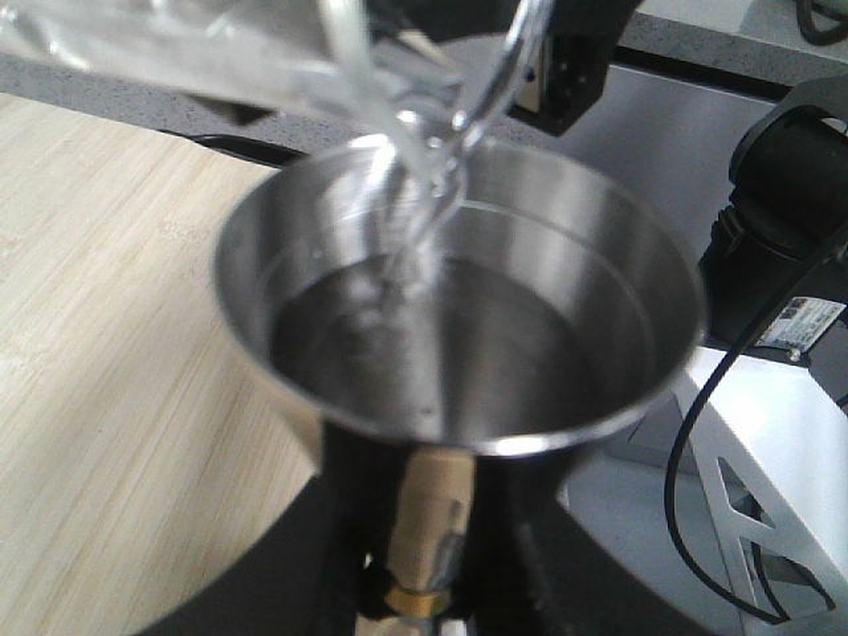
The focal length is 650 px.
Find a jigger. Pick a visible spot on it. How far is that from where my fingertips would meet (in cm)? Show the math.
Where the fingertips would meet: pixel (422, 477), depth: about 11.6 cm
Jigger: pixel (443, 410), depth: about 11.8 cm
Ahead = object depth - fingertip depth = 11.8 - 11.6 = 0.2 cm
Right of the fingertips: about 0.4 cm
Down from the fingertips: about -1.2 cm
Straight-line distance = sqrt(ahead^2 + right^2 + down^2) = sqrt(0.2^2 + 0.4^2 + (-1.2)^2) = 1.3 cm
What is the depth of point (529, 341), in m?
0.119
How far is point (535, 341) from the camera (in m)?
0.119
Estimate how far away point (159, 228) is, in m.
0.280
